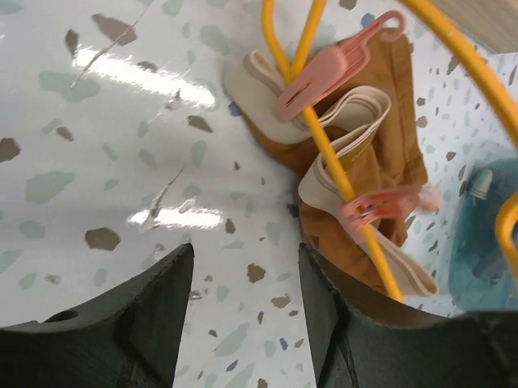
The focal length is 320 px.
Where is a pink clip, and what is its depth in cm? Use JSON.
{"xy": [335, 65], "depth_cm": 15.3}
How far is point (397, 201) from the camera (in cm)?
17.5
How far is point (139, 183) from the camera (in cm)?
18.7
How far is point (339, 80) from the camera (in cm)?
16.4
